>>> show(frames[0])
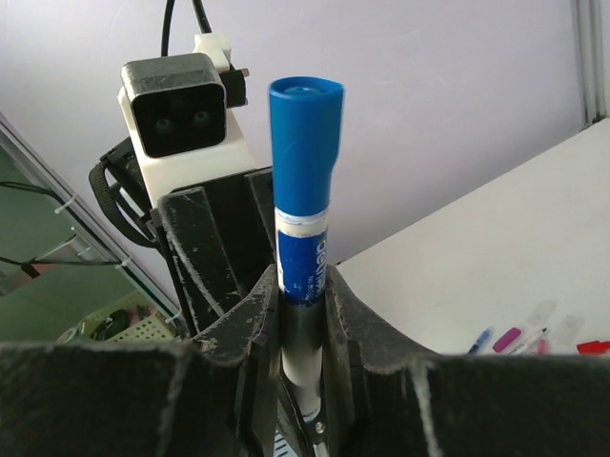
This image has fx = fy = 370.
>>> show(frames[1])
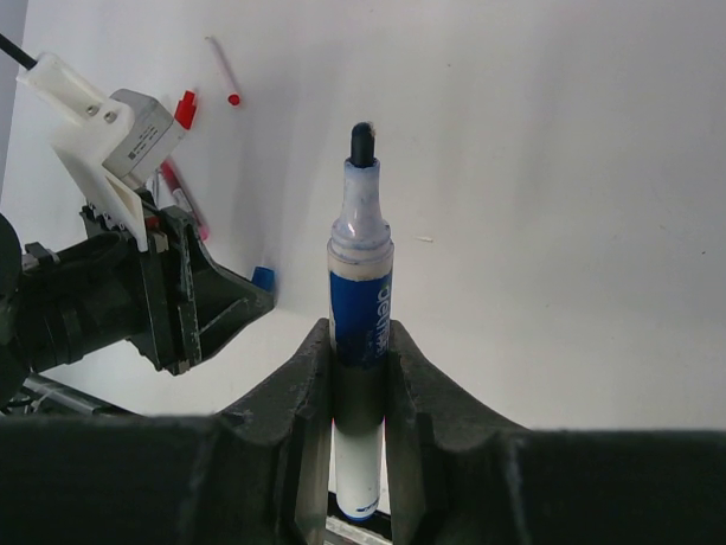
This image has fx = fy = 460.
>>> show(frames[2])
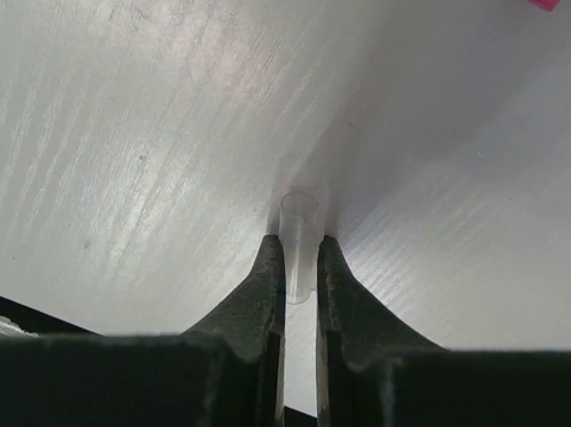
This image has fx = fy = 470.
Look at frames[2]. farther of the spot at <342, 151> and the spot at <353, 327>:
the spot at <342, 151>
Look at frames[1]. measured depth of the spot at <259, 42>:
15.4 in
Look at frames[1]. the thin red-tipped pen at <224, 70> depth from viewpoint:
16.1 in
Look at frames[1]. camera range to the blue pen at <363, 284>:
4.0 in
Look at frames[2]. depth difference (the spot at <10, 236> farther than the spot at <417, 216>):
1.2 in
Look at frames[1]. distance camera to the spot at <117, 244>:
9.7 in
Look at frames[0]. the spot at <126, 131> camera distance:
25.4 in
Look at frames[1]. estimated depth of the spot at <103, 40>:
20.8 in
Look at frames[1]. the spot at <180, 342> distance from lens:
11.0 in
